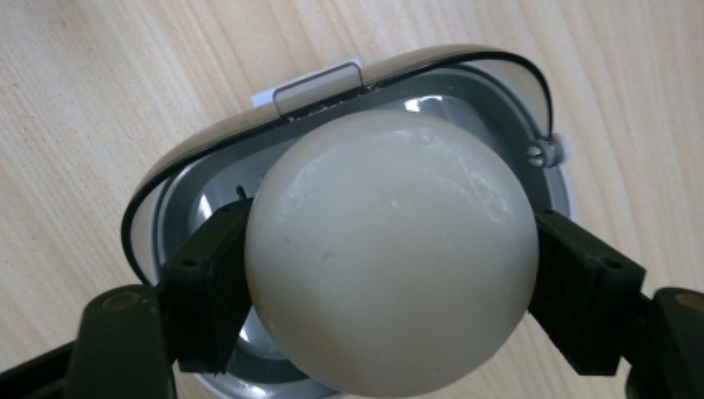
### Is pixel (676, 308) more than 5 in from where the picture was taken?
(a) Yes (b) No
b

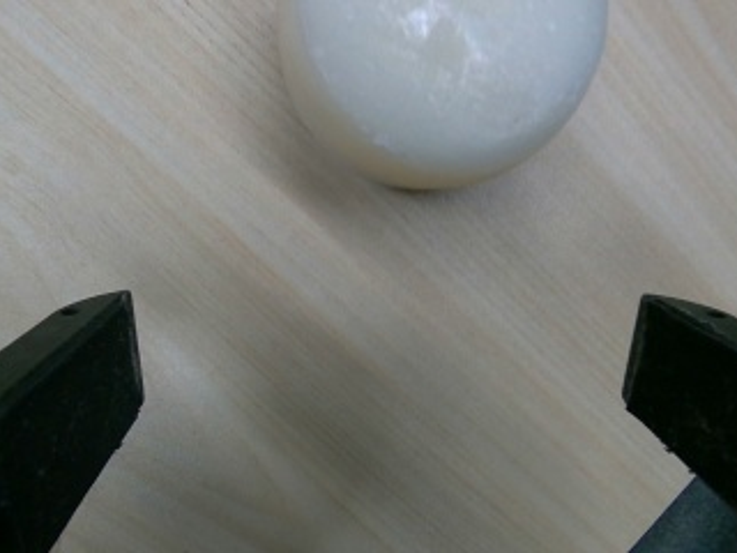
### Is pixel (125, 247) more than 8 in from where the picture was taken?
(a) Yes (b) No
b

